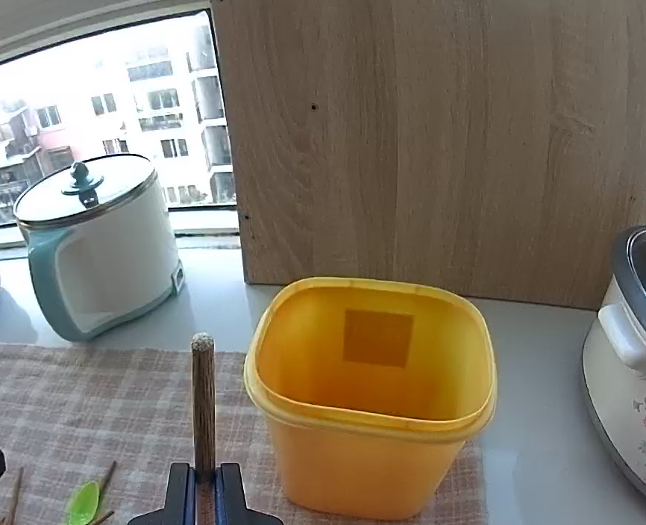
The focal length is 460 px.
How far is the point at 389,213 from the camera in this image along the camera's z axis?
1.620ft

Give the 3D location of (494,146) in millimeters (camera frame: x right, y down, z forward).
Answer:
(183, -126, 451)

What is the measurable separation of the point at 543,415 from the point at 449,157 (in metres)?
0.266

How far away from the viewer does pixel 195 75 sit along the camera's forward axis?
544 millimetres

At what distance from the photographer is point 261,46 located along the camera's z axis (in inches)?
16.63

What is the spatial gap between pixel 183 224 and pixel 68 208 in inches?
9.07

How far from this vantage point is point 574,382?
0.425 metres

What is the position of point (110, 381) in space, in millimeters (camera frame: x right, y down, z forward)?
(-208, 115, 406)

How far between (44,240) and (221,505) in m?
0.383

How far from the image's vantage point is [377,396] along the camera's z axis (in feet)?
1.178

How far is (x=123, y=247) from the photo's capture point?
436 millimetres

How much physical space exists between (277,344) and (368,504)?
128 millimetres

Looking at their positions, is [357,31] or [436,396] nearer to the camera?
[436,396]

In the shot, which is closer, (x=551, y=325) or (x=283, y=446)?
(x=283, y=446)

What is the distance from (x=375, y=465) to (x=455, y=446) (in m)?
0.047

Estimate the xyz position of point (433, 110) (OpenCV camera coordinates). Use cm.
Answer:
(11.7, -15.5, 44.2)

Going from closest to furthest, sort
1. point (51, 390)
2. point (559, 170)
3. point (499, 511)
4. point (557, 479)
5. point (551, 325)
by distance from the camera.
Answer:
point (499, 511) → point (557, 479) → point (51, 390) → point (559, 170) → point (551, 325)

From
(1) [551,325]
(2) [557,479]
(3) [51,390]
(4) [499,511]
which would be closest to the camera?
(4) [499,511]

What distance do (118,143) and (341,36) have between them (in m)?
0.357

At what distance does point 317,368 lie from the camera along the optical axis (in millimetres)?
338

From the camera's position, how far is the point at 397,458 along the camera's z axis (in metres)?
0.235

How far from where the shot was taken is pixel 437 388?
33.4cm

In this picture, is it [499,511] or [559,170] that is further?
[559,170]
